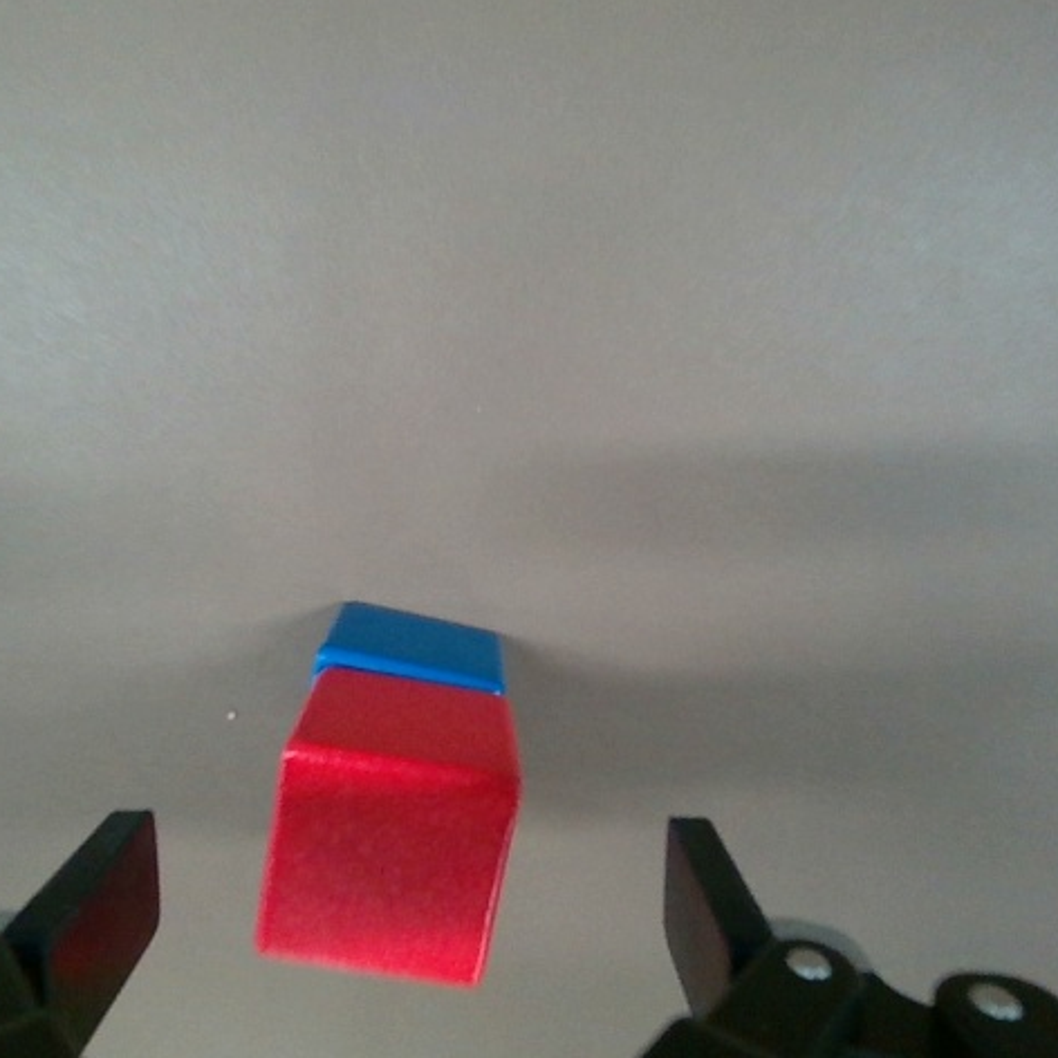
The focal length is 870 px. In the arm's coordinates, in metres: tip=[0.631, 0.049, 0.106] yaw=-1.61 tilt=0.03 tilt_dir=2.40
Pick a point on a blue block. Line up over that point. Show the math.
Blue block: pixel (370, 637)
Where the gripper would land: (421, 839)
Gap right in the picture ~ -0.020 m
Gap up in the picture ~ 0.017 m
Picture right, in the arm's axes = (cos(yaw), sin(yaw)) = (cos(-1.61), sin(-1.61)) = (-0.039, -0.999)
Picture up, in the arm's axes = (-sin(yaw), cos(yaw)) = (0.999, -0.039)
Move = gap right * picture right + gap up * picture up = -0.020 * (-0.039, -0.999) + 0.017 * (0.999, -0.039) = (0.018, 0.019) m
Goal = tip + move = (0.631, 0.049) + (0.018, 0.019) = (0.649, 0.068) m
Length of the move = sqrt(0.018**2 + 0.019**2) = 0.026 m
Lined up to begin with (within 0.02 m)? 0.026 >= 0.02, so no
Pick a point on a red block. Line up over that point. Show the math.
Red block: pixel (395, 810)
Where the gripper would land: (421, 839)
Gap right in the picture ~ -0.004 m
Gap up in the picture ~ 0.006 m
Picture right, in the arm's axes = (cos(yaw), sin(yaw)) = (cos(-1.61), sin(-1.61)) = (-0.039, -0.999)
Picture up, in the arm's axes = (-sin(yaw), cos(yaw)) = (0.999, -0.039)
Move = gap right * picture right + gap up * picture up = -0.004 * (-0.039, -0.999) + 0.006 * (0.999, -0.039) = (0.006, 0.004) m
Goal = tip + move = (0.631, 0.049) + (0.006, 0.004) = (0.637, 0.053) m
Length of the move = sqrt(0.006**2 + 0.004**2) = 0.007 m
Lined up to begin with (within 0.02 m)? 0.007 < 0.02, so yes
